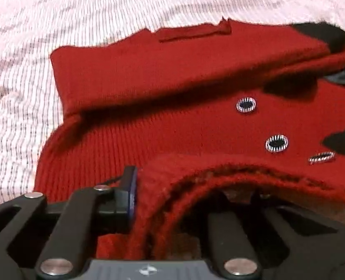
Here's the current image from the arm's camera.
The small red knit cardigan near (x=191, y=106) sits 32.7 cm from the camera.
Measured in 3D, the distance from the small red knit cardigan near (x=191, y=106) to the spot at (x=200, y=77) is 3.3 cm.
The range from the camera to the spot at (x=44, y=85) is 38.8 cm.
As far as I can tell, the spot at (x=200, y=77) is 32.8 cm from the camera.
